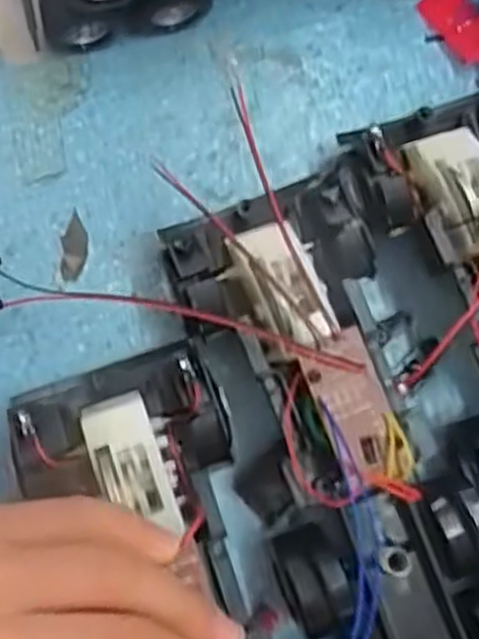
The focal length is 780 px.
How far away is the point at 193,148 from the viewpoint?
0.32 m

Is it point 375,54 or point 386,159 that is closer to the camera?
point 386,159

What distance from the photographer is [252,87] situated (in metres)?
0.33

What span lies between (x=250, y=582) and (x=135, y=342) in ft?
0.31

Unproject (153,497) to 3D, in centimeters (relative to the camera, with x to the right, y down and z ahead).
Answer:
(-2.9, 5.7, 26.9)

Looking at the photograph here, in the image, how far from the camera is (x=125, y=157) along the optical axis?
0.31 m

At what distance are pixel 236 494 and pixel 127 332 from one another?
0.07 m

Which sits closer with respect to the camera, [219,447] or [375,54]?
[219,447]

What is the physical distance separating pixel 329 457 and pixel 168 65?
17.0cm

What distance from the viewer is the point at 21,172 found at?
30.5cm

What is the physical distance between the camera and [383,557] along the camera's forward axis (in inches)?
11.07

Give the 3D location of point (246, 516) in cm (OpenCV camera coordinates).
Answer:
(0.1, 7.0, 30.3)

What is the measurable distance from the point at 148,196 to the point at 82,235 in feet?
0.10

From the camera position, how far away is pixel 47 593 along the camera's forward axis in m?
0.22

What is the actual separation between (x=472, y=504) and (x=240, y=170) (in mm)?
148

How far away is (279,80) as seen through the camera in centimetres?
32.8

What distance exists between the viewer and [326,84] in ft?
1.08

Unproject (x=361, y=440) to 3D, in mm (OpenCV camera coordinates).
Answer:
(37, 36, 257)

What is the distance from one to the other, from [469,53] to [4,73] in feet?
0.66

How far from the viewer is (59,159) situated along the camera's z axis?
0.31 metres
